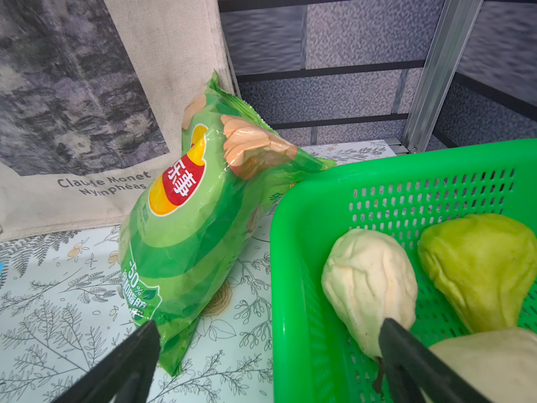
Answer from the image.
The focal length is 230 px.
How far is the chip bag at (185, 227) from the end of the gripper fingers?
~8.7 centimeters.
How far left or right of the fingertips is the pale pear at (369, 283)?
Right: 6.5 centimeters.
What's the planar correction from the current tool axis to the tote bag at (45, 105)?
Left: 20.1 centimeters, up: 7.1 centimeters.
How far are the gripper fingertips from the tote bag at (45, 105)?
~26.3 centimeters.
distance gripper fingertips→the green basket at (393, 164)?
~14.7 centimeters.
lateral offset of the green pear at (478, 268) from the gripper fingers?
Right: 14.2 centimeters.
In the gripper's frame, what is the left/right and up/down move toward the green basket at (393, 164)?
Right: 9.6 centimeters, up: 3.5 centimeters.
